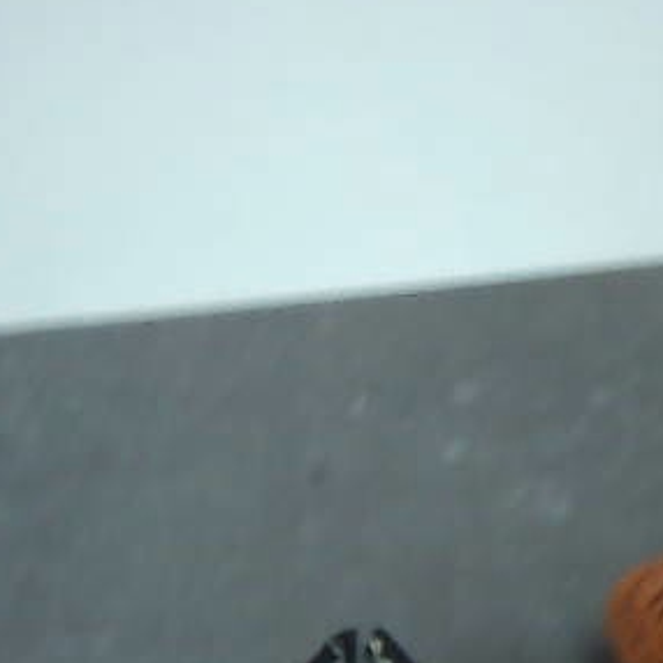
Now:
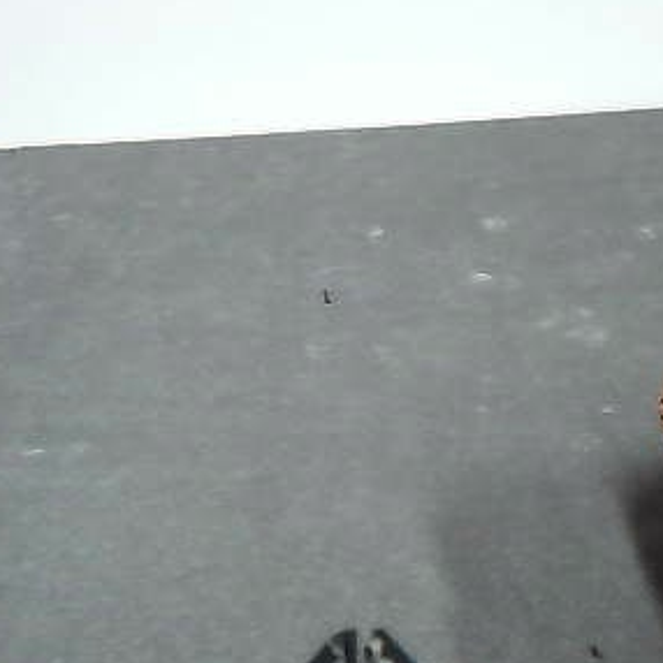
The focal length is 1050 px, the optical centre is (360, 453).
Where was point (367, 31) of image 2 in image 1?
[342, 213]
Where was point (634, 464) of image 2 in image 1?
[593, 639]
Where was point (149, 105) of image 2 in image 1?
[147, 285]
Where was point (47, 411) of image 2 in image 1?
[75, 604]
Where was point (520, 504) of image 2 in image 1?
out of view
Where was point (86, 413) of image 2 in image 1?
[110, 605]
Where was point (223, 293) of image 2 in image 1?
[225, 475]
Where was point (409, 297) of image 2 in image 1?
[391, 474]
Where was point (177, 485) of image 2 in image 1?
out of view
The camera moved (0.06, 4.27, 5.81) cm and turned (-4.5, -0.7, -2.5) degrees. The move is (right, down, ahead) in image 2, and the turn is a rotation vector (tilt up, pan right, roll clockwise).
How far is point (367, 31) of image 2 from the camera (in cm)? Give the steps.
Same point in image 1: (342, 213)
Lens distortion: small
Corrected for the turn = (342, 213) rotated by (4.5, 0.7, 2.5) degrees = (367, 124)
Shift in y = 124 − 31 = 93 px
Pixels from centre = 124 − 453 = -329 px
Depth = (focal length × move down − pixels from centre × move ahead) ÷ shift = (1050 × 4.27 − (-329) × 5.81) ÷ 93 = (4483.5 − (-1911.49)) ÷ 93 = 6394.99 ÷ 93 = 68.8 cm
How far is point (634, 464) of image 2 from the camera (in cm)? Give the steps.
Same point in image 1: (593, 639)
Lens distortion: small
Corrected for the turn = (593, 639) rotated by (4.5, 0.7, 2.5) degrees = (597, 565)
Shift in y = 565 − 464 = 101 px
Pixels from centre = 565 − 453 = 112 px
Depth = (focal length × move down − pixels from centre × move ahead) ÷ shift = (1050 × 4.27 − 112 × 5.81) ÷ 101 = (4483.5 − 650.72) ÷ 101 = 3832.78 ÷ 101 = 37.9 cm
